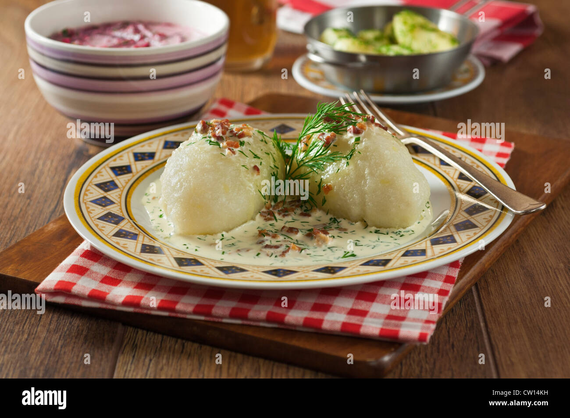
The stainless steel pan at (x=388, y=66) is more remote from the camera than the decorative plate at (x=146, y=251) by 25.9 cm.
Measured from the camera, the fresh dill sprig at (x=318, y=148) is 59.6 cm away.
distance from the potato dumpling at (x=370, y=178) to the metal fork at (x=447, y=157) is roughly 7.9 cm
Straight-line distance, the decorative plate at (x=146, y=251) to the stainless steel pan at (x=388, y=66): 33.7 cm.
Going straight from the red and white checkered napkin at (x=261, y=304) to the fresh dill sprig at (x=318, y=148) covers 13.1 cm.
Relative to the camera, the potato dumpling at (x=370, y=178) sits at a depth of 57.6 cm.
